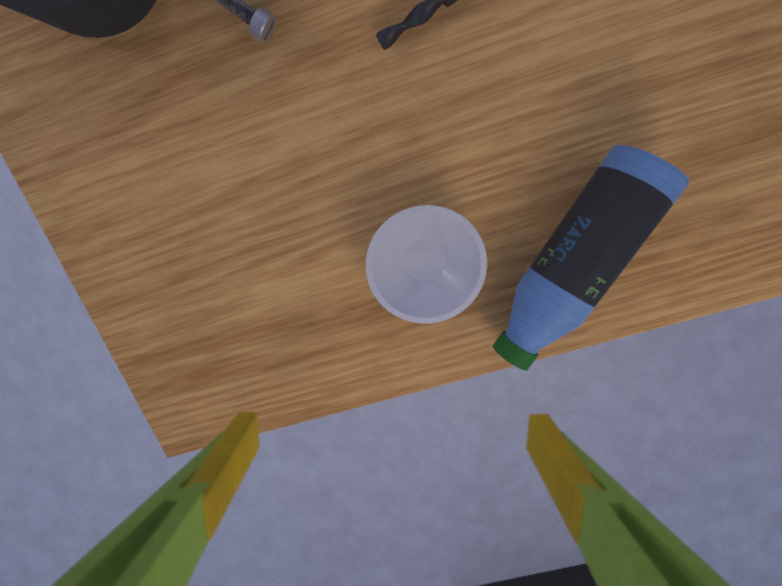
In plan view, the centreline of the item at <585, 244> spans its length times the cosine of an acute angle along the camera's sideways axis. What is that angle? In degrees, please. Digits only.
60
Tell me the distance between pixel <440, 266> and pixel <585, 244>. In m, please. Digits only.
0.099
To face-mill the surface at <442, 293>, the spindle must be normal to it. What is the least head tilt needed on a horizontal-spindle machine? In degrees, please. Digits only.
47
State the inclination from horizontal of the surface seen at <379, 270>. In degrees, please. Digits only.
48
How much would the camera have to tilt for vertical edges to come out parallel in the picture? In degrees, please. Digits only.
73
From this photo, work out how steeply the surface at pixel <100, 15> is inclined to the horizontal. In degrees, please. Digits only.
90
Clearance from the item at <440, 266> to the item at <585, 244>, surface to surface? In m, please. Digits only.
0.024
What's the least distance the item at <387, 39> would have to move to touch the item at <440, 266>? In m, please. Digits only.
0.101
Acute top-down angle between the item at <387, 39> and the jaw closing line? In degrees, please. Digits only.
31
